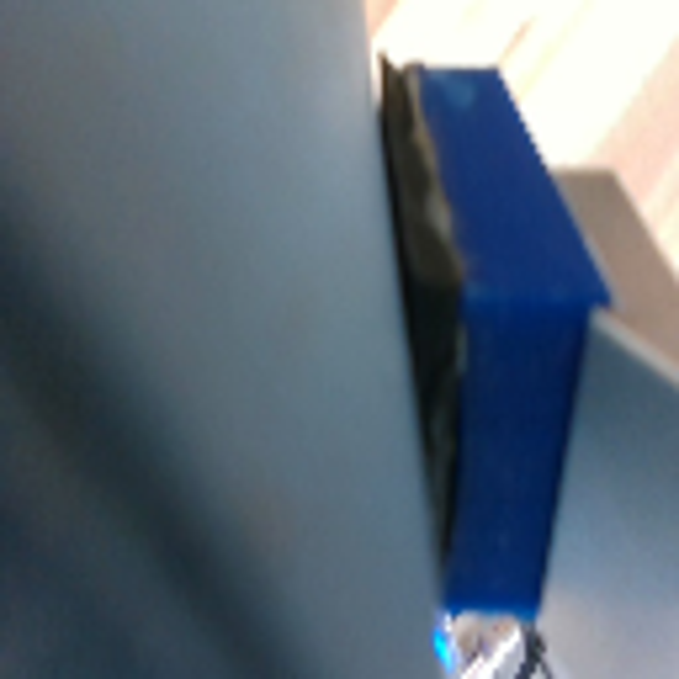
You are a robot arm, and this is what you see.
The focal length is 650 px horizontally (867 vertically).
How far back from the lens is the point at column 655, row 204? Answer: 52 centimeters
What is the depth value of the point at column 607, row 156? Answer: 49 centimeters
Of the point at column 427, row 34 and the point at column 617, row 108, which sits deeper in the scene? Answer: the point at column 617, row 108
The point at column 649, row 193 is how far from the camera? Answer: 52 centimeters
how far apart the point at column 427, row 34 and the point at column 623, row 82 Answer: 16 centimeters
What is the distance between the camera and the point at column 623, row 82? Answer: 47 centimeters
